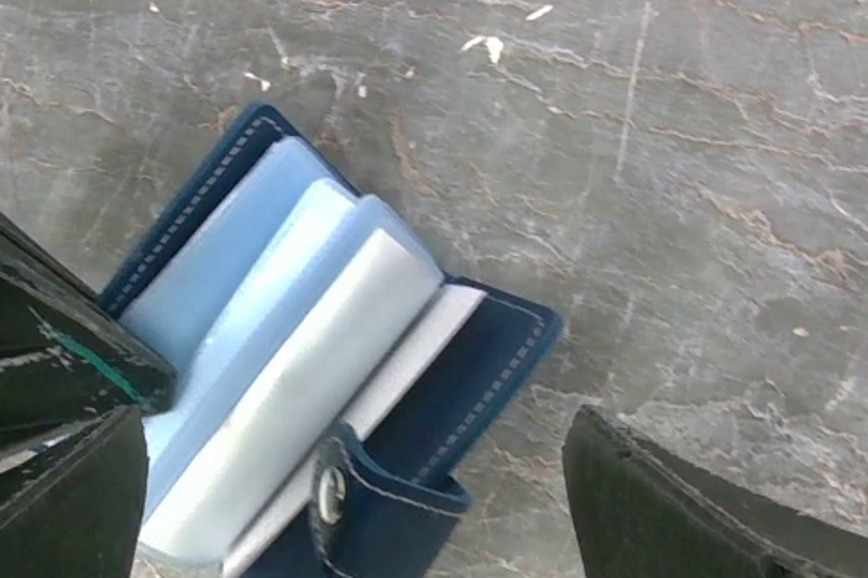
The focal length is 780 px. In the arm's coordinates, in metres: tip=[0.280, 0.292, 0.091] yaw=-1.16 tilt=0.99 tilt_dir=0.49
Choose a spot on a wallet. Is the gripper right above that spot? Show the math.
Wallet: at (353, 357)
Going straight down, the gripper lands at: (370, 419)
Error right in the picture ≈ -0.004 m
Error up in the picture ≈ 0.014 m
Picture right, in the arm's axes = (cos(yaw), sin(yaw)) = (cos(-1.16), sin(-1.16)) = (0.399, -0.917)
Picture up, in the arm's axes = (-sin(yaw), cos(yaw)) = (0.917, 0.399)
Move = error right · picture right + error up · picture up = -0.004 · (0.399, -0.917) + 0.014 · (0.917, 0.399) = (0.011, 0.009) m
New position = tip + move = (0.280, 0.292) + (0.011, 0.009) = (0.291, 0.301) m
Length of the move = √(0.011² + 0.009²) = 0.014 m
Lined up (within 0.02 m)? 0.014 < 0.02, so yes
